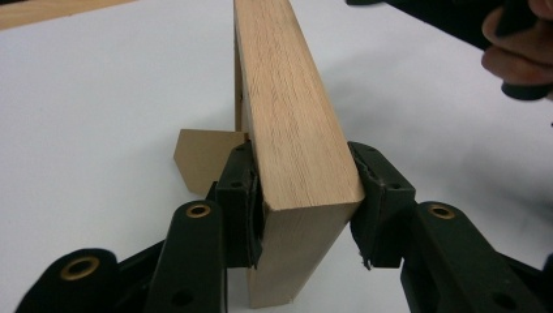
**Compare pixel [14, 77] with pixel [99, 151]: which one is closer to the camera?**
pixel [99, 151]

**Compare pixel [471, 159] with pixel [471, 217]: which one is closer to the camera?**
pixel [471, 217]

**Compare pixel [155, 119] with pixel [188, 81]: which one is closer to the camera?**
pixel [155, 119]

